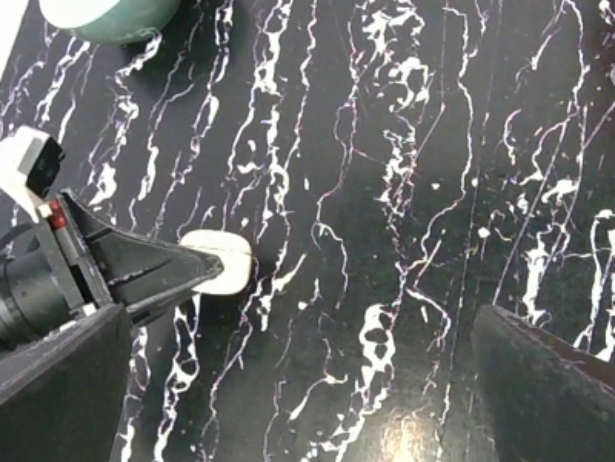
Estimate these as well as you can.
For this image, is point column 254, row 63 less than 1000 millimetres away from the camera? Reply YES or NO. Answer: YES
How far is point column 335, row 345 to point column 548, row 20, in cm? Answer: around 27 centimetres
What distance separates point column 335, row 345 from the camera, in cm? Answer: around 41 centimetres
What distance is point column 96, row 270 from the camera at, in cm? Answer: around 40 centimetres
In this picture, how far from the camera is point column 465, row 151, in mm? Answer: around 415 millimetres
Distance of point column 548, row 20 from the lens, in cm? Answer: around 42 centimetres
